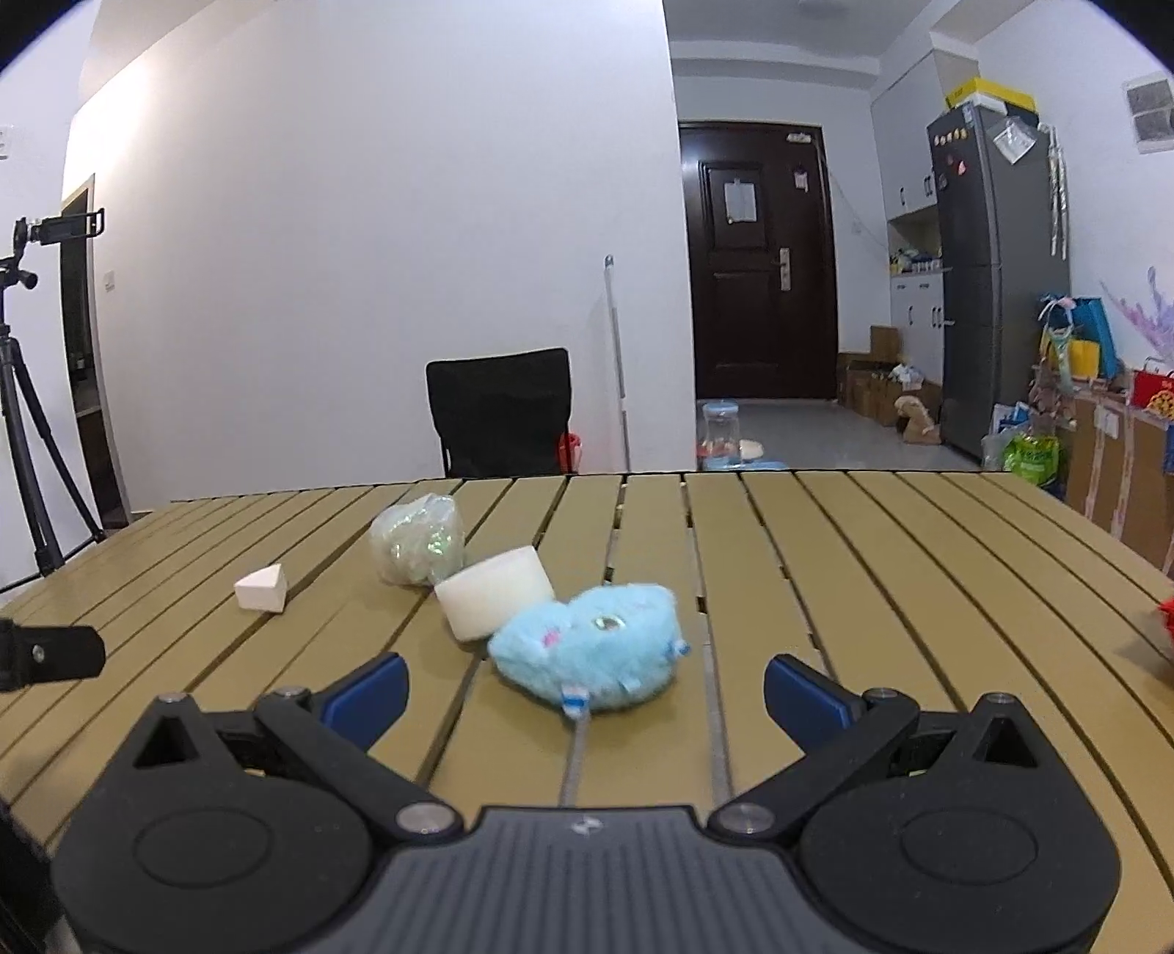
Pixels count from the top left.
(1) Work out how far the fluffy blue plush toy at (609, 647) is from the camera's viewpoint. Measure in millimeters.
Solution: 221
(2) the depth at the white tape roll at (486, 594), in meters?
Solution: 0.272
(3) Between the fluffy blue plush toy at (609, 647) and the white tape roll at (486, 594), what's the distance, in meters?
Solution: 0.081
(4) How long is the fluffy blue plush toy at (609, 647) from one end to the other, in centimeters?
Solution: 8.0
